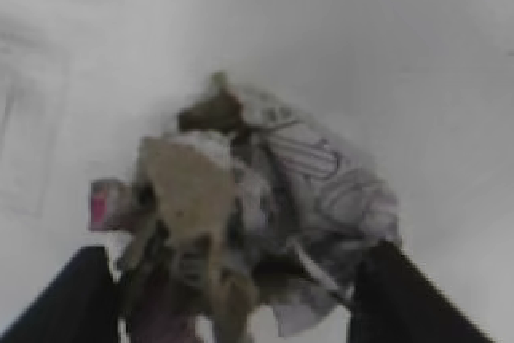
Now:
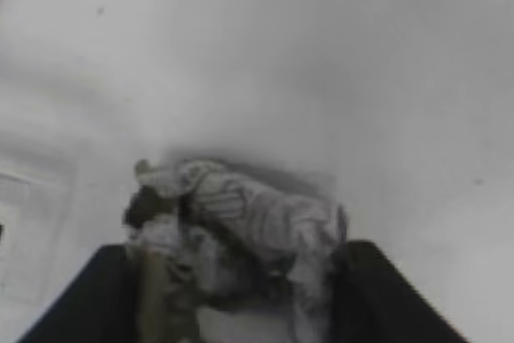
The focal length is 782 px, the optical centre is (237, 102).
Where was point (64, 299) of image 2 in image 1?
on the gripper
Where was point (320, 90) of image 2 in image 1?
out of view
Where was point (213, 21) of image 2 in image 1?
out of view
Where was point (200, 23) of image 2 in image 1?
out of view
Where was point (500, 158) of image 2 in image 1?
out of view
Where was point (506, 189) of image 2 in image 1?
out of view
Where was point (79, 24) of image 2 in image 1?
out of view
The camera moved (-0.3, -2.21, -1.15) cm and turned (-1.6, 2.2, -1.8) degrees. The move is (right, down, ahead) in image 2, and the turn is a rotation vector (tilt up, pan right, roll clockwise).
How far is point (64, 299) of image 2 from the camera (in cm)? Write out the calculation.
Match in image 1: it moves with the camera, so can't triangulate
Depth ≈ 9.9 cm
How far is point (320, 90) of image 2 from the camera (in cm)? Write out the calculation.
Match in image 1: out of view, so can't triangulate
Depth ≈ 12.2 cm
